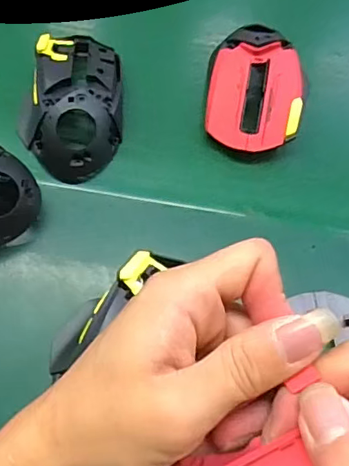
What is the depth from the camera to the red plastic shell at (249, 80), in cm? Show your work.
Edge pixels: (255, 23), (255, 153)
Actual size across the view ≈ 9.3 cm
Size in the image = 153 − 23 = 130 px
Focal length ≈ 520 px
Depth = focal length × actual size / size in the image = 520 × 9.3 / 130 = 37.2 cm
